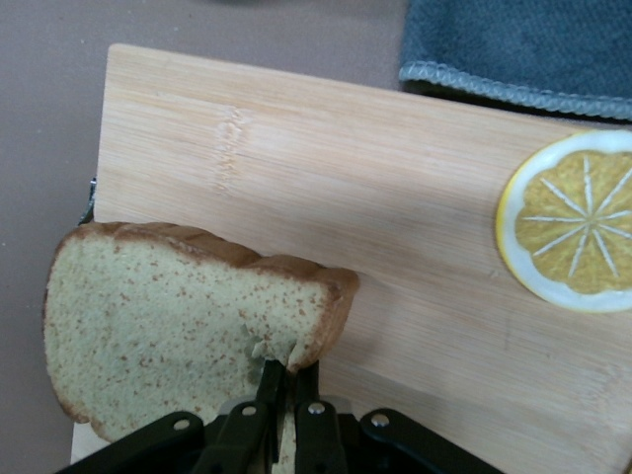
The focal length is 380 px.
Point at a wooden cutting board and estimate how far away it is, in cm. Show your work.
Position in the image: (378, 183)
Edge pixels: (345, 396), (398, 93)
Apparent size = sqrt((398 - 345)^2 + (396 - 93)^2) = 308 px
True size ≈ 12.2 cm
Distance from the camera = focal length * true size / apparent size = 380 * 12.2 / 308 = 15.1 cm
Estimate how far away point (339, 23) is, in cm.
15.1
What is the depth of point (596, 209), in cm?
12.2
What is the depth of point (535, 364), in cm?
13.6
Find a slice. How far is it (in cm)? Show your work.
Position in the image: (565, 209)
Edge pixels: (563, 140), (563, 306)
Apparent size = 306 - 140 = 166 px
True size ≈ 5.6 cm
Distance from the camera = focal length * true size / apparent size = 380 * 5.6 / 166 = 12.8 cm
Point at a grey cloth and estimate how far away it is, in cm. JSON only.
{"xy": [547, 54], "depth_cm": 12.8}
